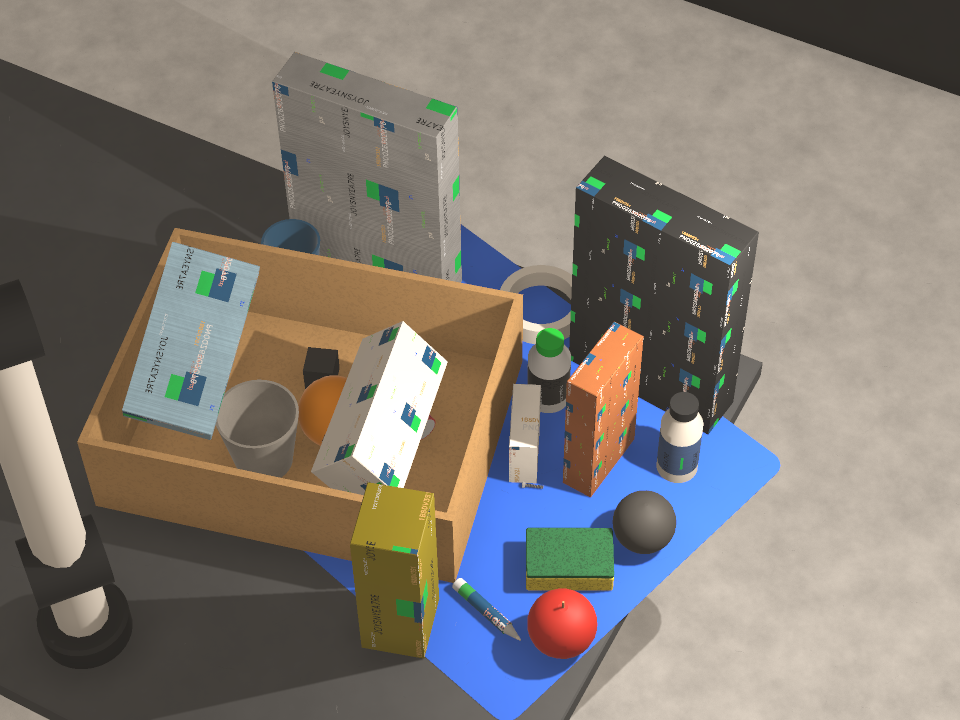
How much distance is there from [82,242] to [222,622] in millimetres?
557

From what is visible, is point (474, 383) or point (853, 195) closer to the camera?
point (474, 383)

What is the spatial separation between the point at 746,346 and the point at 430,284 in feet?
3.385

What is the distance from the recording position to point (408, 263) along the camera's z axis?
231.3 centimetres

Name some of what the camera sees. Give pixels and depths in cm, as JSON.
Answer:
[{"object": "ball", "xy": [644, 522], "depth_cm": 210.5}]

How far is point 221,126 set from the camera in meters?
3.439

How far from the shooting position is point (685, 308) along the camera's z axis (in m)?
2.108

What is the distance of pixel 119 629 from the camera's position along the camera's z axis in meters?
2.067

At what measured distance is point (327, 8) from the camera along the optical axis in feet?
11.844

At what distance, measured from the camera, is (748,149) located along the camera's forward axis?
339.5 cm

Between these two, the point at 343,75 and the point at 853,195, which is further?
the point at 853,195

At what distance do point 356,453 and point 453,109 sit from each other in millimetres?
379

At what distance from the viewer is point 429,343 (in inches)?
91.05

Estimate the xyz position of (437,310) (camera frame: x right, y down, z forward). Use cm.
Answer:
(-4.7, -5.5, 226.0)

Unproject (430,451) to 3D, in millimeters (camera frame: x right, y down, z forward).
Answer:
(-54, 100, 2232)

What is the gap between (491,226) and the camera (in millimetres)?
3299

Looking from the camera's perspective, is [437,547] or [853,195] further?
[853,195]

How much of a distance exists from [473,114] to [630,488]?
1.375 metres
